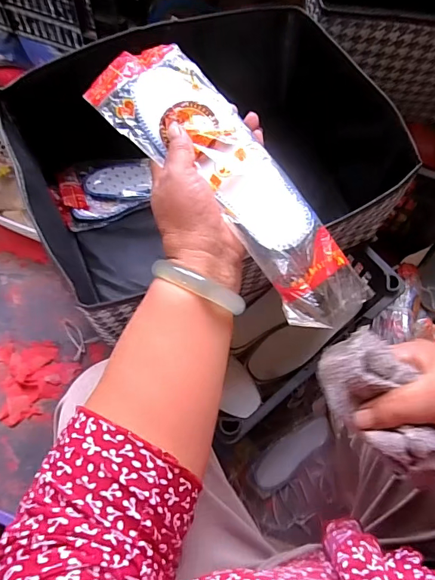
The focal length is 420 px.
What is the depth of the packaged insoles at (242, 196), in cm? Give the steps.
Edge pixels: (117, 57), (354, 316)
True span ≈ 27.6 cm
Apparent span = √((354 - 117)² + (316 - 57)²) = 351 px
Distance from the camera = focal length × true span / apparent span = 420 × 27.6 / 351 = 33.0 cm
